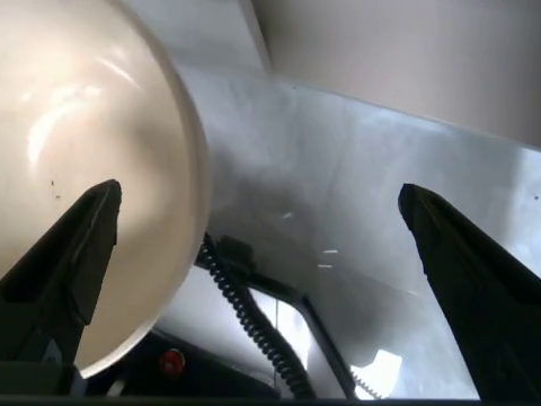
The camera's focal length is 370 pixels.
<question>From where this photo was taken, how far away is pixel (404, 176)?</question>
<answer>About 62.3 centimeters.</answer>
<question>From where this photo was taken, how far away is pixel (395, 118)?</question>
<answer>About 61.6 centimeters.</answer>
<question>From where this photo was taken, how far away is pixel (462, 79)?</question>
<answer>About 49.0 centimeters.</answer>
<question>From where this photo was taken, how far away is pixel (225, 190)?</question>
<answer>About 65.1 centimeters.</answer>
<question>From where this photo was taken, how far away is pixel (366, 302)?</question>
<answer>About 64.0 centimeters.</answer>
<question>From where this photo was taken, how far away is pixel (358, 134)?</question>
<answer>About 62.5 centimeters.</answer>
